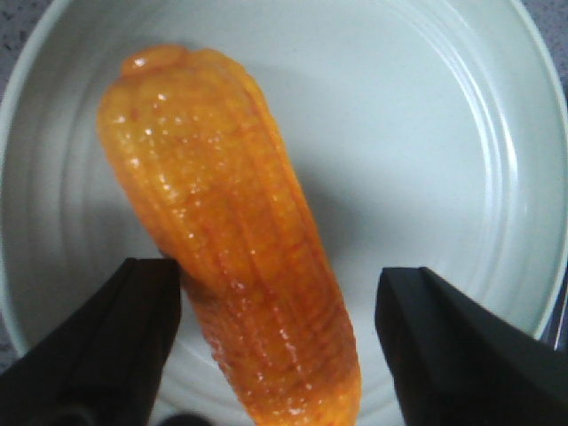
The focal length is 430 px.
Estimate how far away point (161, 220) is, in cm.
11.2
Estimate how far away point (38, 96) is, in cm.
11.5
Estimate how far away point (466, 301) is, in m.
0.09
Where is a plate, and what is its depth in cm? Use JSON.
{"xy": [419, 110], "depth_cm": 17.3}
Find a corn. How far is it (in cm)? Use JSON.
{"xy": [192, 142], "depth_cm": 10.9}
